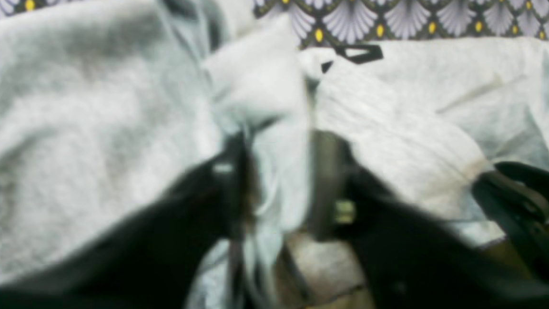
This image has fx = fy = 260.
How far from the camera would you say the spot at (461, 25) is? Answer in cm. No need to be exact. approximately 17 cm
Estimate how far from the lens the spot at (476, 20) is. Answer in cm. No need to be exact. approximately 17 cm
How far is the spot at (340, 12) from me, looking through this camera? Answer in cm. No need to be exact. approximately 15 cm
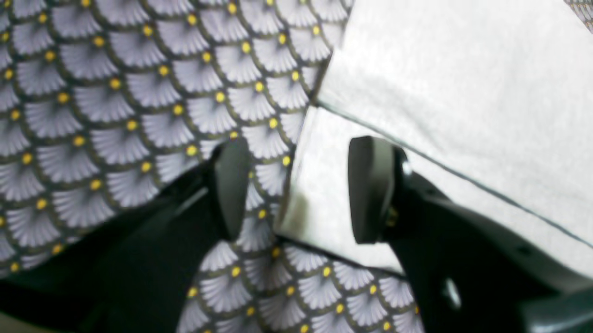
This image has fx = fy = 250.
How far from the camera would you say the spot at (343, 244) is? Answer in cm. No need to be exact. approximately 18 cm
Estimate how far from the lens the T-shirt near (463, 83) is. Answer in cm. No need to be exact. approximately 22 cm
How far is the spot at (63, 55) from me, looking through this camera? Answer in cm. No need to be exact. approximately 15 cm
